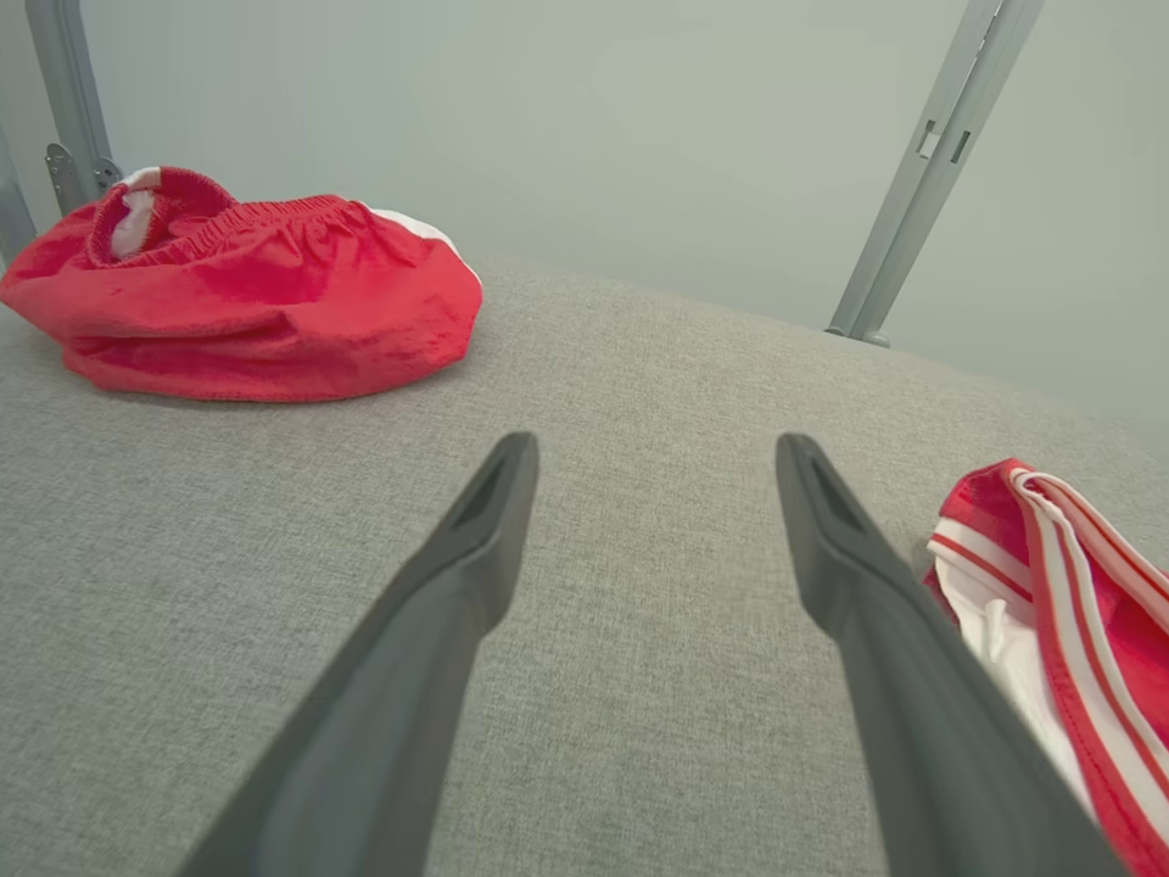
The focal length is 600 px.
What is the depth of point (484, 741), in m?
0.176
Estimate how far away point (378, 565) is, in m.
0.211
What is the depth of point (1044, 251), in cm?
72.4
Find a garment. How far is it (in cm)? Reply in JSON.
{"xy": [208, 296], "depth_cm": 25.2}
